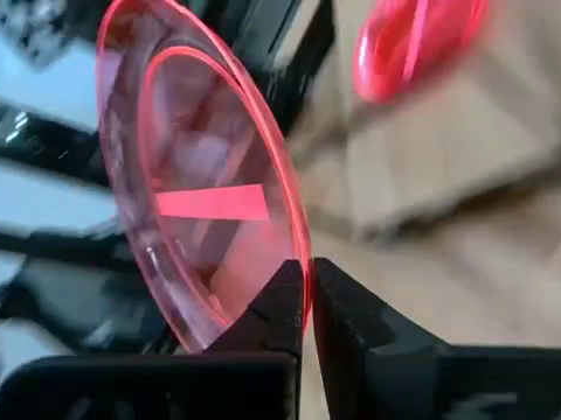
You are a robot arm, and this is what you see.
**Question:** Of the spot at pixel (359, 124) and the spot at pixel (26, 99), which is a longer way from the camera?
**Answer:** The spot at pixel (26, 99) is deeper.

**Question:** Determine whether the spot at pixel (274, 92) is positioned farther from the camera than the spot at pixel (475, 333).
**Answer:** yes

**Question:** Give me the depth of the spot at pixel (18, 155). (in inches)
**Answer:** It's roughly 121.4 in from the lens.

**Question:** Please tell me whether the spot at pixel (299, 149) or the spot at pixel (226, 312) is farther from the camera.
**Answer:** the spot at pixel (299, 149)

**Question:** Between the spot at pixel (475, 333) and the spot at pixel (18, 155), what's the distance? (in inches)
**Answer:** I get 144.7 in.

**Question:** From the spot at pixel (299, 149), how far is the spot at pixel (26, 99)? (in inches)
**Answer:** Around 119.6 in, point to point.

